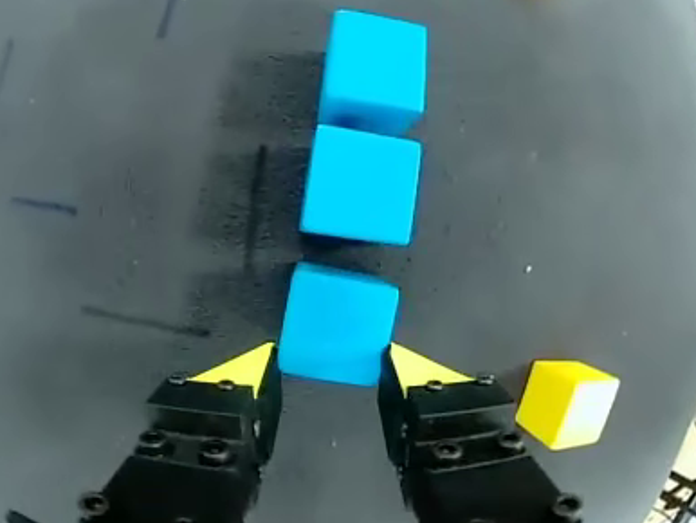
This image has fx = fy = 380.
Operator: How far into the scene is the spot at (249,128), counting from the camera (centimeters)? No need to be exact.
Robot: roughly 12 centimeters
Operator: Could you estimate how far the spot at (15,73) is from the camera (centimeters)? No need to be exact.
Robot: roughly 10 centimeters
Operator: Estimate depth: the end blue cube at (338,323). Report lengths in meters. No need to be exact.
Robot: roughly 0.11 meters
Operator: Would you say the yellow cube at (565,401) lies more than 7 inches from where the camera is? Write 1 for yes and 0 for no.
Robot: 0
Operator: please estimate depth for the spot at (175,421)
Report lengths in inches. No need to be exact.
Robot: roughly 3 inches
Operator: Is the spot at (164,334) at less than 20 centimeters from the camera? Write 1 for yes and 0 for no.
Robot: 1
